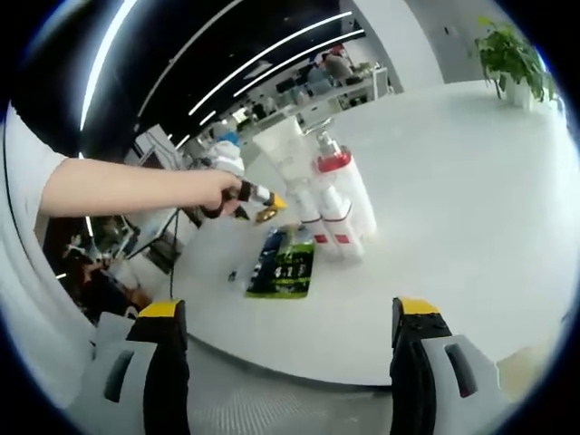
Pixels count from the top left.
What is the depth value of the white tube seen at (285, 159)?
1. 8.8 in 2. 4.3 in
1.
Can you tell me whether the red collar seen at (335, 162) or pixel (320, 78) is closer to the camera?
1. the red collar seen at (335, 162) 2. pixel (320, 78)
1.
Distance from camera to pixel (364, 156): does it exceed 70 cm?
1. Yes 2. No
2.
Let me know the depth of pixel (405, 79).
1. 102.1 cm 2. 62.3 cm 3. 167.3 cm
3.
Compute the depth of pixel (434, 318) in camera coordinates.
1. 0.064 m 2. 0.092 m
1.
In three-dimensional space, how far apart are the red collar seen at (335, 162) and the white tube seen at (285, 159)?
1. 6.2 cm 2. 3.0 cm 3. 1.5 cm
1.
